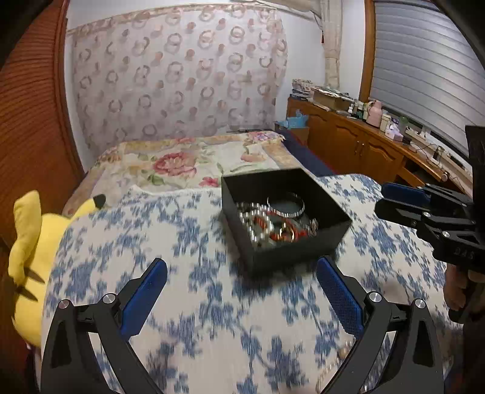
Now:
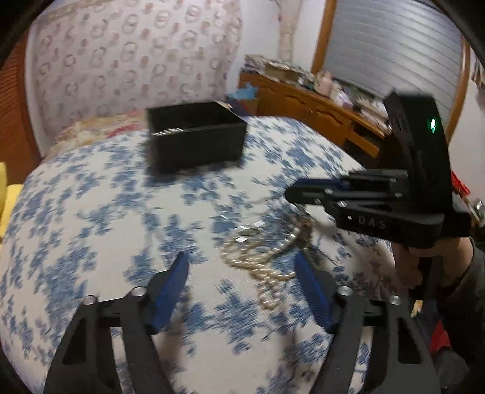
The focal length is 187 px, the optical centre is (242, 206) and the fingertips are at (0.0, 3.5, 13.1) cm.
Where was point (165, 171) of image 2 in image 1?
[257, 275]
